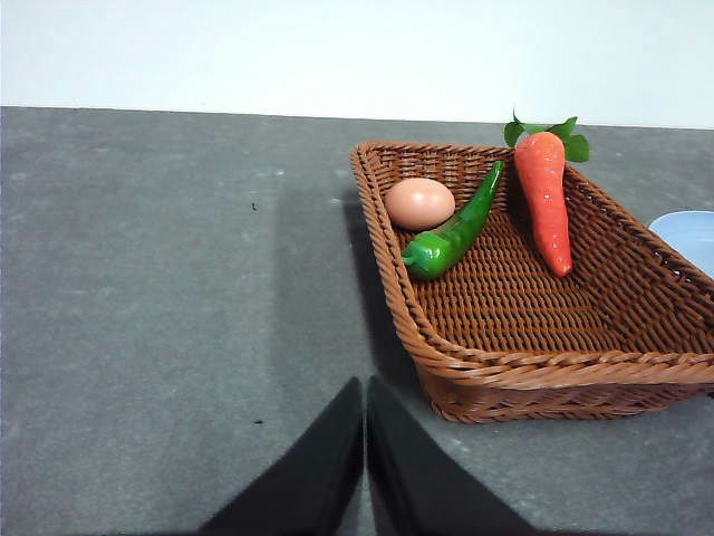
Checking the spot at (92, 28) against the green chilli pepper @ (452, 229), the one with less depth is the green chilli pepper @ (452, 229).
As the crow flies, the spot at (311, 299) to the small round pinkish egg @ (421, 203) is five inches.
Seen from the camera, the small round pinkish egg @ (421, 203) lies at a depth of sixteen inches.
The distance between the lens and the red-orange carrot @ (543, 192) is sixteen inches.
